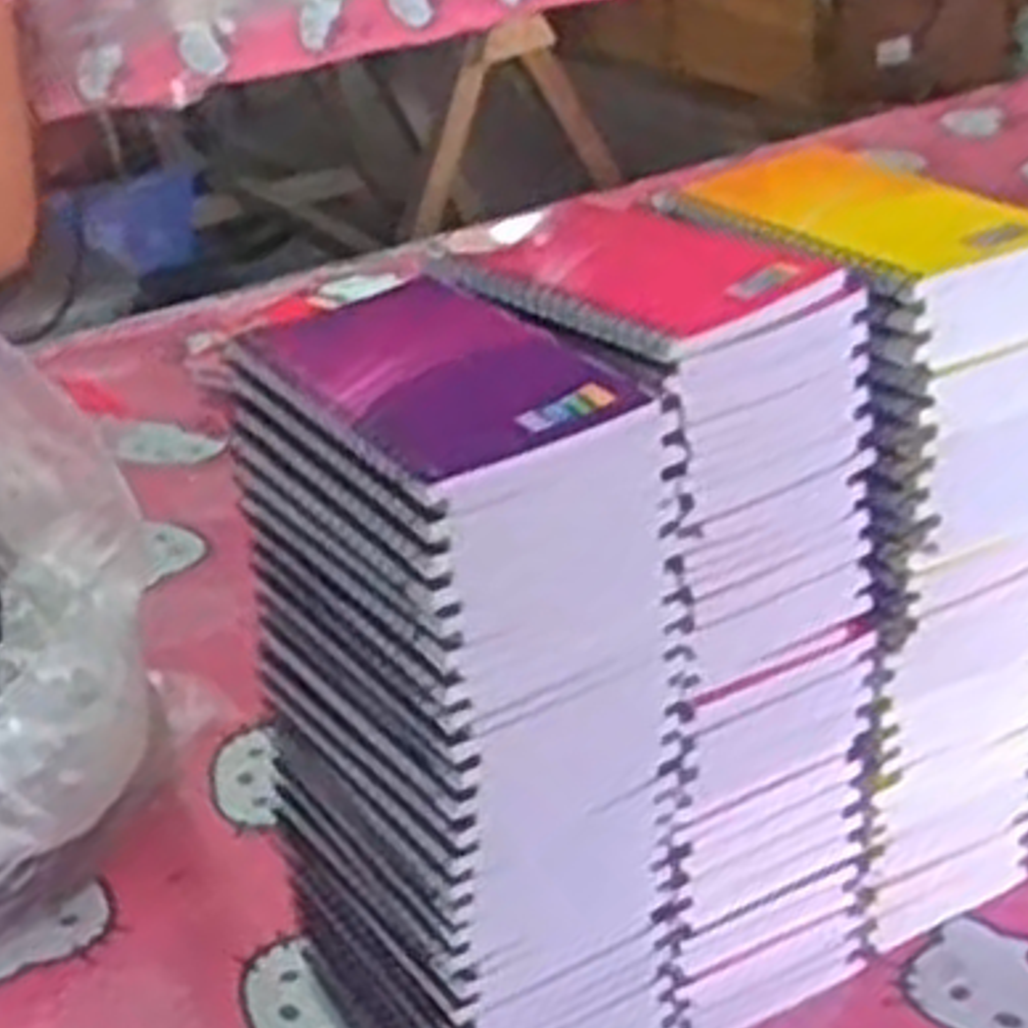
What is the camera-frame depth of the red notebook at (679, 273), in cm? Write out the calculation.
Opposite edges: (490, 238), (865, 348)
Real size across the line of sight: about 13.5 cm
Size in the image = sqrt((865 - 490)^2 + (348 - 238)^2) = 391 px
Focal length: about 1810 px
Distance from the camera = focal length * real size / size in the image = 1810 * 13.5 / 391 = 62.5 cm
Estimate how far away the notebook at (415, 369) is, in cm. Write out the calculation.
Opposite edges: (229, 358), (655, 400)
Real size across the line of sight: about 13.5 cm
Size in the image = sqrt((655 - 229)^2 + (400 - 358)^2) = 428 px
Distance from the camera = focal length * real size / size in the image = 1810 * 13.5 / 428 = 57.1 cm
